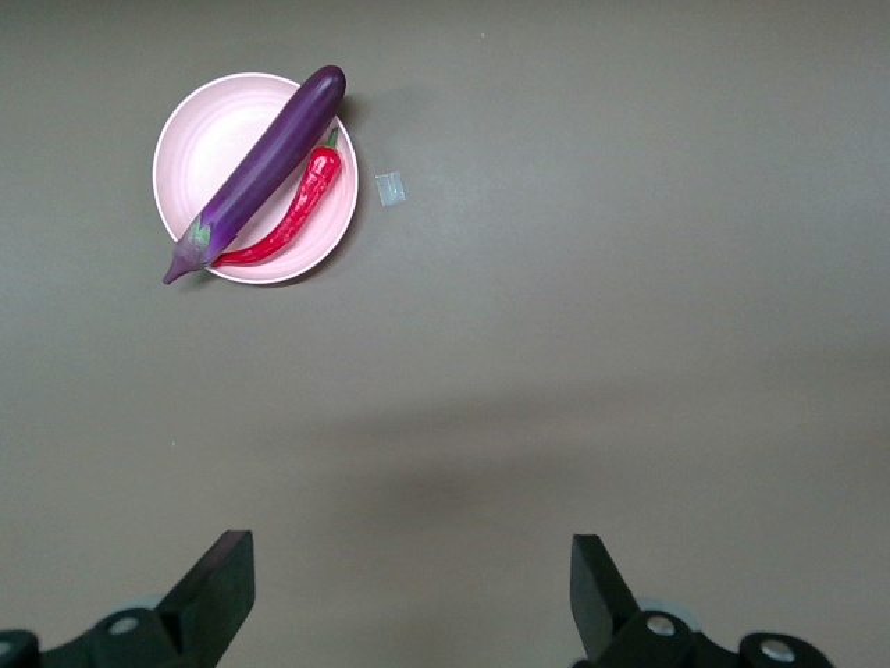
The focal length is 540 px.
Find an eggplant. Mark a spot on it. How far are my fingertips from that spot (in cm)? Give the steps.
Where the fingertips would meet: at (415, 544), depth ≈ 16.4 cm
Eggplant: at (308, 114), depth ≈ 48.2 cm
Ahead = object depth − fingertip depth = 48.2 − 16.4 = 31.8 cm
Right of the fingertips ≈ -11.7 cm
Down from the fingertips ≈ -26.5 cm
Distance = √(ahead² + right² + down²) = √(31.8² + (-11.7)² + (-26.5)²) = 43.0 cm
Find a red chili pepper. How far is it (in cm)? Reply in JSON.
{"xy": [326, 163], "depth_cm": 51.2}
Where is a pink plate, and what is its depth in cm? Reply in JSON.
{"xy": [214, 125], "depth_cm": 52.6}
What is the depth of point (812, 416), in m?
0.553
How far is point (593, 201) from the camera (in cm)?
53.6
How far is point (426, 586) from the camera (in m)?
0.575
